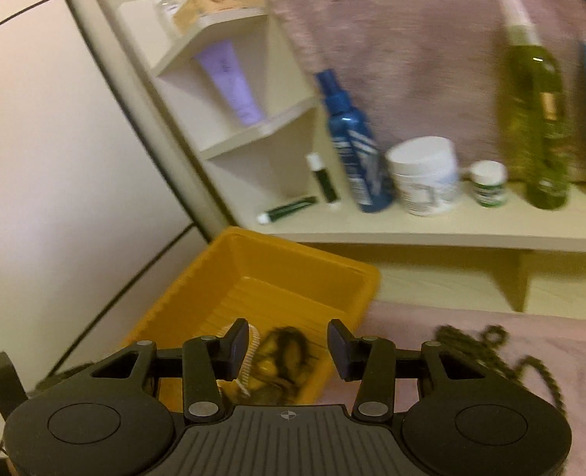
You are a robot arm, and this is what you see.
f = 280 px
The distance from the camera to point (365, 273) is 30 centimetres.
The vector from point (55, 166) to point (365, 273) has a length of 51 centimetres.
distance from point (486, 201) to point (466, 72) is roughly 12 centimetres
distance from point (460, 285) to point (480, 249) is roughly 7 centimetres
